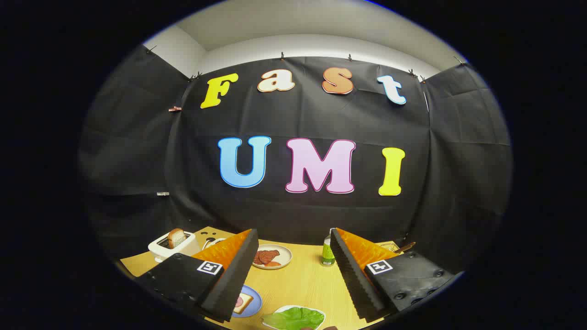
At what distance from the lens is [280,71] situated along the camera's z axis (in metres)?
0.77

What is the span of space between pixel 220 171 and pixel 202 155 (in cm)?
19.6

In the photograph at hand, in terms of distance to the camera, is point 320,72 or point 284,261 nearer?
point 284,261

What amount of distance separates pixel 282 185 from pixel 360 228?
0.50 meters

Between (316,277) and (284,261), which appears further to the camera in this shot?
(284,261)

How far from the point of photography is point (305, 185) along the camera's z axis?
74.3 cm

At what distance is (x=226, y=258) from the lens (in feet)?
0.27

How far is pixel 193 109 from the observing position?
33.46 inches

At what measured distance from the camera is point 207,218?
2.679 ft

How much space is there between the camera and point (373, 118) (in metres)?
0.71

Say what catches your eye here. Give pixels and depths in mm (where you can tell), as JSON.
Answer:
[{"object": "small green bottle", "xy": [327, 252], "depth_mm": 473}, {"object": "leafy greens", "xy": [293, 318]}, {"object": "bread slice", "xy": [175, 237]}, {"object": "wooden table", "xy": [312, 284]}]

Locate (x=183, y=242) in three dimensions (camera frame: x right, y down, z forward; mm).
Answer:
(-373, 269, 328)

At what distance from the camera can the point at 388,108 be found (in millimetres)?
694

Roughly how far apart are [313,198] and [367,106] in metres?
0.66

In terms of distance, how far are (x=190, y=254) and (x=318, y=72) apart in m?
1.20

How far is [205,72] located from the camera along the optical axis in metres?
0.86

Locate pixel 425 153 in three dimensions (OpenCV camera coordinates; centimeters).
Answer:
(78.9, -12.5, 66.6)

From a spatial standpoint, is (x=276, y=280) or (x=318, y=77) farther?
(x=318, y=77)
